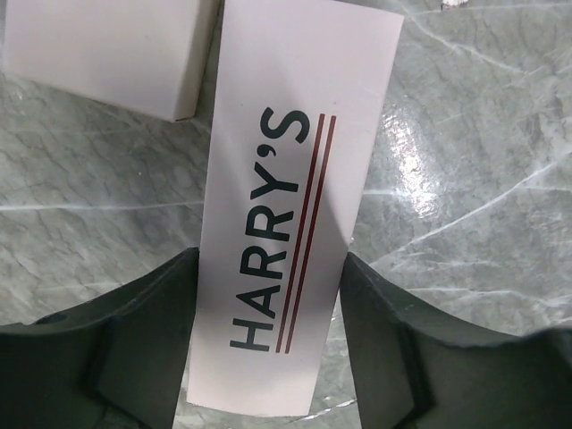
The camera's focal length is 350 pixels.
(1) Need the closer of the surface at (389, 378) and the surface at (30, 72) to the camera.
Options: the surface at (389, 378) | the surface at (30, 72)
Solution: the surface at (389, 378)
(2) What's the camera depth reading for the surface at (217, 214)?
Options: 0.13 meters | 0.21 meters
Solution: 0.13 meters
(3) does the surface at (489, 101) sit closer to the lens than the surface at (25, 357) does
Options: No | Yes
Solution: No
